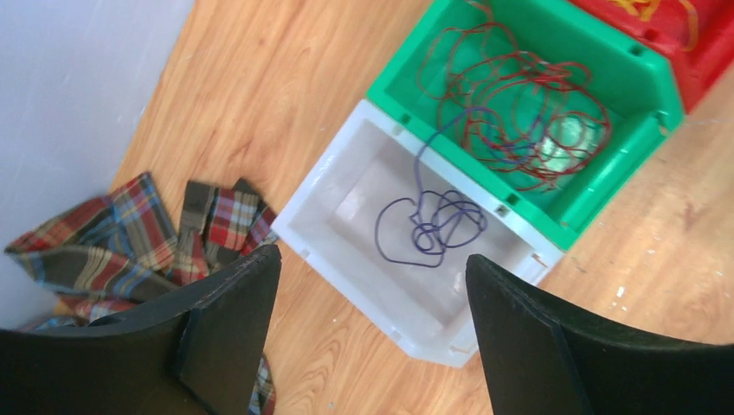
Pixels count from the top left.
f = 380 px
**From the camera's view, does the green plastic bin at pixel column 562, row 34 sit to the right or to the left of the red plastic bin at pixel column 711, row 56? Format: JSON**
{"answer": "left"}

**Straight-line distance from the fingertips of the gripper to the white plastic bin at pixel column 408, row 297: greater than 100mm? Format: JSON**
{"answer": true}

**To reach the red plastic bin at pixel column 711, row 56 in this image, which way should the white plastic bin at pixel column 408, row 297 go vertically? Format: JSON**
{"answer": "up"}

